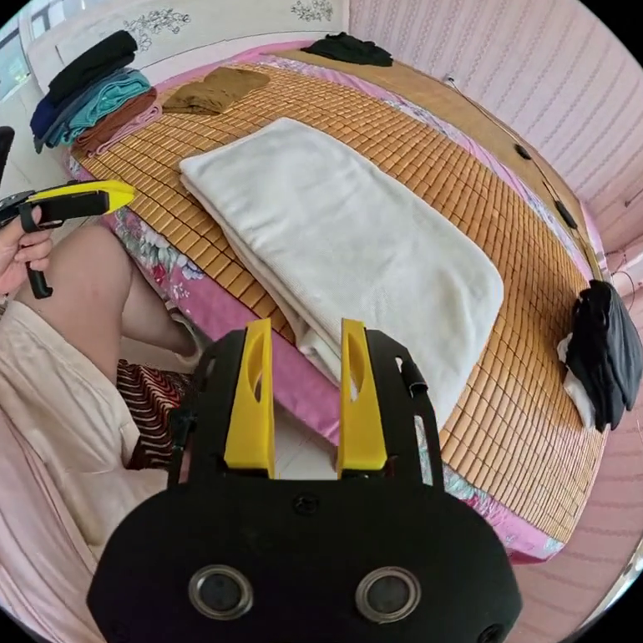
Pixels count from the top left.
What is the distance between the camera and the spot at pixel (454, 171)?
Approximately 464 mm.

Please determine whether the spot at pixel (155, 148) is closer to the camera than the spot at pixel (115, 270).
No

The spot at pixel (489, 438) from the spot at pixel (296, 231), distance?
Straight line: 422 mm.

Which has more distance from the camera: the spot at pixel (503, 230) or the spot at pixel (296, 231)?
The spot at pixel (503, 230).

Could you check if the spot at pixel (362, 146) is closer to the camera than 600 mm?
Yes

